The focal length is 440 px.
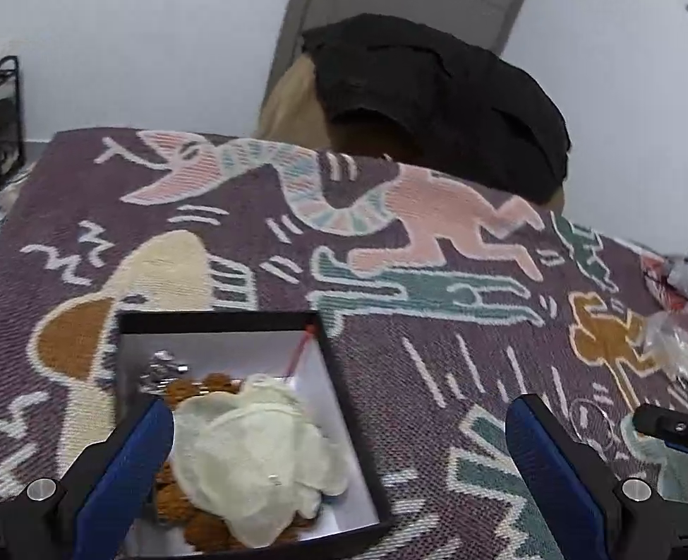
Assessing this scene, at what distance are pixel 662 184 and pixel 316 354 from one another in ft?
3.636

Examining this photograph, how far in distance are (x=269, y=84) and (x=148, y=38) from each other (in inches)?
19.66

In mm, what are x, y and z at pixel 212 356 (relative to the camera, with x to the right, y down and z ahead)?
(-68, 40, 217)

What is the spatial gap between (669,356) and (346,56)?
563 mm

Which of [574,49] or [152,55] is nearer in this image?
[574,49]

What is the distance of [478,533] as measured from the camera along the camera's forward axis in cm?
21.0

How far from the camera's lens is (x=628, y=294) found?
488mm

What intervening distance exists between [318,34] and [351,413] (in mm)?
602

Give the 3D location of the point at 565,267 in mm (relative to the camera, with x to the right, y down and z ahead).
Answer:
(266, -14, 474)

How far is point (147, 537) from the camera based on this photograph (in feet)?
0.515

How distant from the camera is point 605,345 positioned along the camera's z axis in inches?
15.15

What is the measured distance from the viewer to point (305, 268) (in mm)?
338

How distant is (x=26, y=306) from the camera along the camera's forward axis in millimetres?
223

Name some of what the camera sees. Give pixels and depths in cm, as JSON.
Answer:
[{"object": "black box", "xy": [266, 556], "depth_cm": 13.5}]

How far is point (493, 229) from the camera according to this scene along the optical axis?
47.2 cm

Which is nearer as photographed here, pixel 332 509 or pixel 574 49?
pixel 332 509

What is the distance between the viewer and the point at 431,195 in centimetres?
44.8

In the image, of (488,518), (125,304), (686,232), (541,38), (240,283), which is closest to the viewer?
(488,518)
